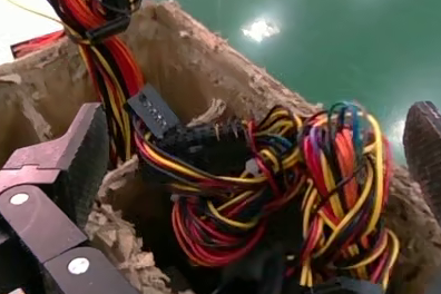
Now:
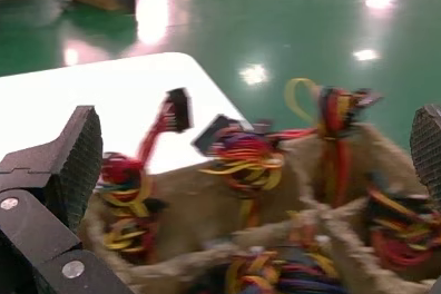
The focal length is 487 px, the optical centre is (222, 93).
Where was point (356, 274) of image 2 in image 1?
out of view
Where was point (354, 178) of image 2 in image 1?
[162, 96]
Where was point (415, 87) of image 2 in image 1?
out of view
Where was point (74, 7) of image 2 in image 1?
out of view
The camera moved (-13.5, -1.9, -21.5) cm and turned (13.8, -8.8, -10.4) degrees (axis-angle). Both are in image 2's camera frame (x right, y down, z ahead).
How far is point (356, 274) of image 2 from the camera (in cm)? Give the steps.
Match in image 1: out of view, so can't triangulate
Estimated depth ≈ 38.8 cm
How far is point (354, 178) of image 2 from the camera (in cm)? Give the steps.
Match in image 1: (162, 96)
Lens distortion: small
Corrected for the turn = (162, 96) rotated by (-13.8, 8.8, 10.4) degrees = (226, 210)
Shift in x = 226 - 354 = -128 px
Pixels from centre = 226 - 222 = 4 px
Depth = (focal length · move right - pixels from centre · move ahead) / shift = (487 · (-13.5) - 4 · (-21.5)) / (-128) = (-6574.5 - (-86)) / (-128) = -6488.5 / (-128) = 50.7 cm
